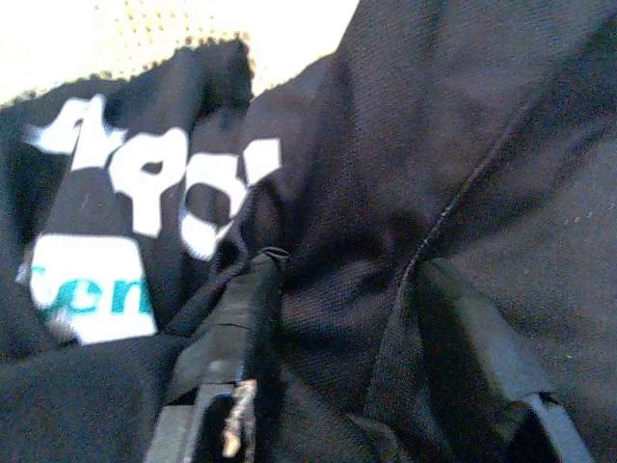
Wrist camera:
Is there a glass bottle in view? No, there isn't.
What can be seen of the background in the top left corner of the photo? A pale, cream-coloured surface with a dotted, woven-looking texture.
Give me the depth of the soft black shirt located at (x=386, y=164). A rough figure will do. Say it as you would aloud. ninety-eight millimetres
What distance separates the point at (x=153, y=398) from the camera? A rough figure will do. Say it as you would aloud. seventy-three millimetres
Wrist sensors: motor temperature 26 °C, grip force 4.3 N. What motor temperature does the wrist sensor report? 26 °C
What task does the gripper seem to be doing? Handling or grasping fabric
